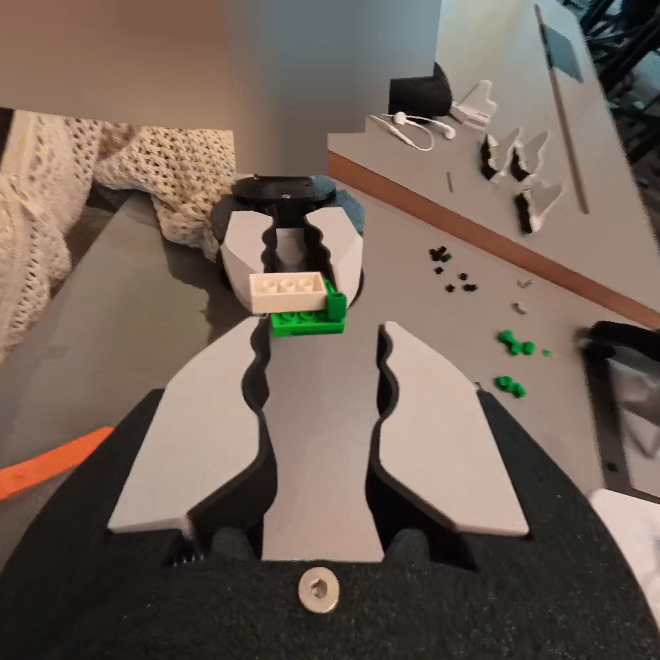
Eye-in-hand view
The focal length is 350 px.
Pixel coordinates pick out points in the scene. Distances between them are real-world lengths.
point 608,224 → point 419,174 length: 14.7 inches
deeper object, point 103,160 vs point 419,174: Point 419,174
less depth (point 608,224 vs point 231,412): Point 231,412
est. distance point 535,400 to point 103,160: 19.9 inches
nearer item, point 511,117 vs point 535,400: Point 535,400
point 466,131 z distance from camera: 22.4 inches
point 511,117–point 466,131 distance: 6.2 inches
